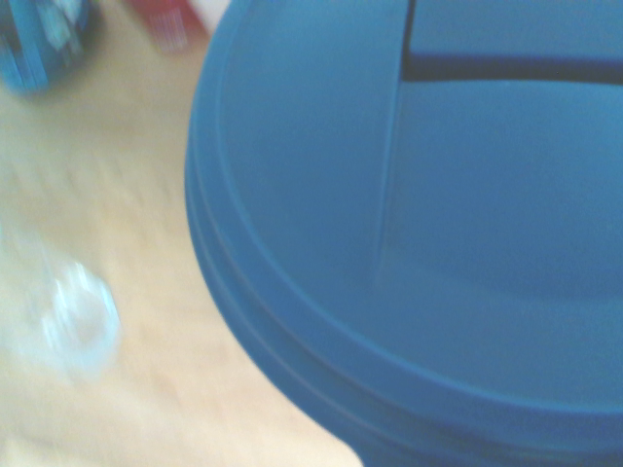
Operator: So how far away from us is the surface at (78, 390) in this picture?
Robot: 0.448 meters
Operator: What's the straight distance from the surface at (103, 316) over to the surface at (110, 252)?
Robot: 0.057 meters
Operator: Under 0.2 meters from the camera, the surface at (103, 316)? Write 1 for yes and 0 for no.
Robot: 0
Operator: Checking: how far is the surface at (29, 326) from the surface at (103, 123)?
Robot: 0.204 meters
